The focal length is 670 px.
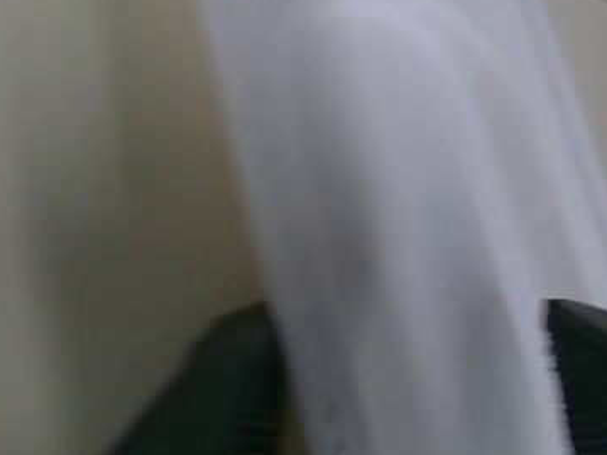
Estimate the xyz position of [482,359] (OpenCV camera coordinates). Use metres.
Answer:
(0.032, 0.024, 0.117)

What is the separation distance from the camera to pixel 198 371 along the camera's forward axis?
8.4 centimetres

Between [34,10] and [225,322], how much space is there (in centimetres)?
5.4

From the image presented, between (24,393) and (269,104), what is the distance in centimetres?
5.6

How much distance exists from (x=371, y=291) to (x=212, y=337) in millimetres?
33

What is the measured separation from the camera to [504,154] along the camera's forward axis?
134mm

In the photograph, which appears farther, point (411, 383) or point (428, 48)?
point (428, 48)

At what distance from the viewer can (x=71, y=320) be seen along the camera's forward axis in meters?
0.087

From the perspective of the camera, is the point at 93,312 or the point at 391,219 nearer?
the point at 93,312

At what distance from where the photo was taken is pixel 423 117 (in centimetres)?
12.8

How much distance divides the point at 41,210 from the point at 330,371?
46 mm

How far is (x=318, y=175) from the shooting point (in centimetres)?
10.8

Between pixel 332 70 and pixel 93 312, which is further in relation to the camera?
pixel 332 70

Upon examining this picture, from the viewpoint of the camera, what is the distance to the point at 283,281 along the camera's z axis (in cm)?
9.5

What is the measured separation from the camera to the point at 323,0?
0.412ft

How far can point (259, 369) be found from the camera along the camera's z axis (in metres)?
0.084

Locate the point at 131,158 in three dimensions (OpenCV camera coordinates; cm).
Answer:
(-2.5, -1.0, 9.8)
